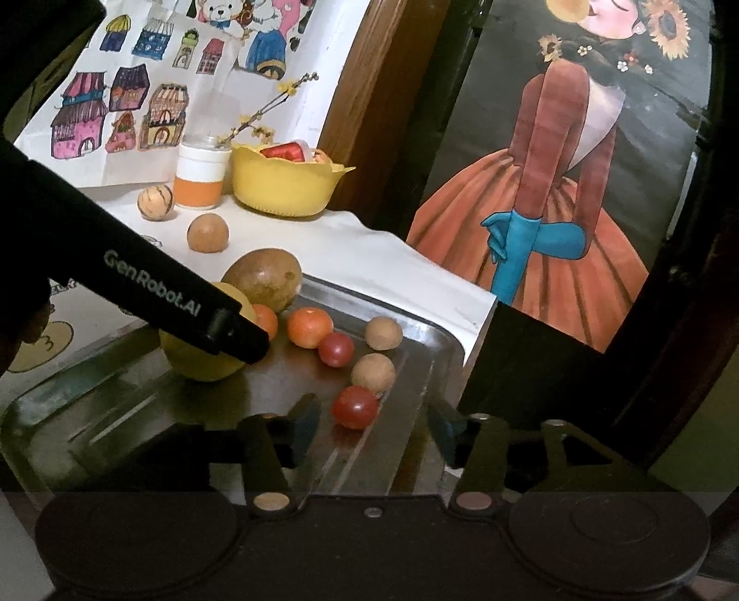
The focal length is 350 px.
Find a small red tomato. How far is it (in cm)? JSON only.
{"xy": [355, 407], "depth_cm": 17.9}
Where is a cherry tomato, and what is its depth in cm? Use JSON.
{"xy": [309, 324], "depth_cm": 23.5}
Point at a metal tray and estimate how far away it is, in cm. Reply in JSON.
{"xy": [101, 420], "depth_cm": 12.8}
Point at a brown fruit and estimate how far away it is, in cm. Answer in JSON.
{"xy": [268, 274], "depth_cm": 24.2}
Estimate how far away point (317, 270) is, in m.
0.389
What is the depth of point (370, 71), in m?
0.539
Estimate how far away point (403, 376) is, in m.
0.247
